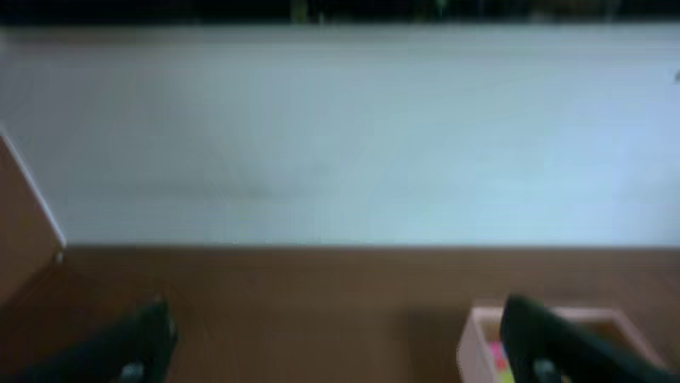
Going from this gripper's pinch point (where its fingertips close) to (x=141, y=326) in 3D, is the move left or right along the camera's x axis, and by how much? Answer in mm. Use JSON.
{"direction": "left", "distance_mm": 46}

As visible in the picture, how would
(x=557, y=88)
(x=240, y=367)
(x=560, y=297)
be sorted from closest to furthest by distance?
(x=240, y=367)
(x=557, y=88)
(x=560, y=297)

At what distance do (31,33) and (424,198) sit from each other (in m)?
0.638

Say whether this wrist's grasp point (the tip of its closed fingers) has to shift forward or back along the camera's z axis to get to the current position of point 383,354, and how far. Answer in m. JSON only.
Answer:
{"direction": "forward", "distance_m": 0.394}

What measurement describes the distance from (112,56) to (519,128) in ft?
2.028

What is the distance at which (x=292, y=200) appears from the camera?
62.0cm

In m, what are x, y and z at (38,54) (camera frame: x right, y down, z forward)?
(-0.432, -0.197, 0.488)

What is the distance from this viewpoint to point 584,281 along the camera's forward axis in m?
0.600

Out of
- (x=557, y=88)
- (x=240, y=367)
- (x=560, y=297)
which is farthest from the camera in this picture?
(x=560, y=297)

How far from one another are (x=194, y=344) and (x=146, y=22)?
0.461m

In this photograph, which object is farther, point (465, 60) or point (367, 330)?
point (367, 330)

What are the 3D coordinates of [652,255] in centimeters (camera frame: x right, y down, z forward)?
(59.5, 12.1, 65.1)

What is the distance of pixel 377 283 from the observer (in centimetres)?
60.0

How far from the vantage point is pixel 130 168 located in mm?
587

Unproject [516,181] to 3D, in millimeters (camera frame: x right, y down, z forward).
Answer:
(305, -19, 595)

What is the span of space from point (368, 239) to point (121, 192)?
1.504 ft

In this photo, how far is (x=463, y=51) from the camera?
18.94 inches

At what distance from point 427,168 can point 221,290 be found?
0.407 metres

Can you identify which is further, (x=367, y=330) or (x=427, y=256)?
(x=427, y=256)

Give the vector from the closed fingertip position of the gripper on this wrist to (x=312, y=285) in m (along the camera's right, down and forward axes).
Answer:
(-0.048, 0.127, 0.501)

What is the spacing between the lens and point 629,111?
527 mm

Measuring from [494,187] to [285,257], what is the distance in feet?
1.314

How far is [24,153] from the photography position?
574mm

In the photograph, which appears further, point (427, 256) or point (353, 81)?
point (427, 256)

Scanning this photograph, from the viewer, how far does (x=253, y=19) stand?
1.524ft

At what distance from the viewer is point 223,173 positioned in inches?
23.24

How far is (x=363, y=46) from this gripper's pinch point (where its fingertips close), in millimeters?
453
